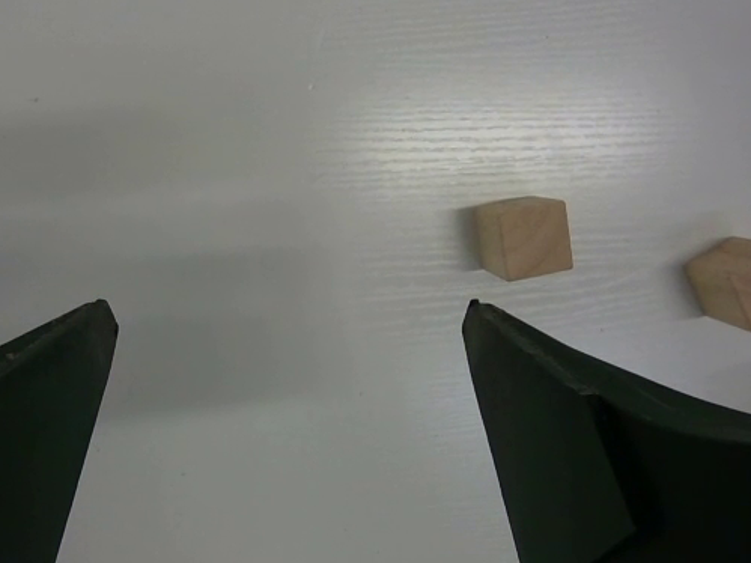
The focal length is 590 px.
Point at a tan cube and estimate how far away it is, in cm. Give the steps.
Pixel: (522, 232)
Endpoints: (480, 244), (567, 231)
Span in pixels = √((567 − 480)² + (244 − 231)²) = 88 px
Physical span ≈ 3.7 cm
Depth = focal length × physical span ÷ span in pixels = 590 × 3.7 ÷ 88 = 24.8 cm
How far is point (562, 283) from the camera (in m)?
0.279
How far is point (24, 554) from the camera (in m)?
0.103
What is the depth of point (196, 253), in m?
0.263
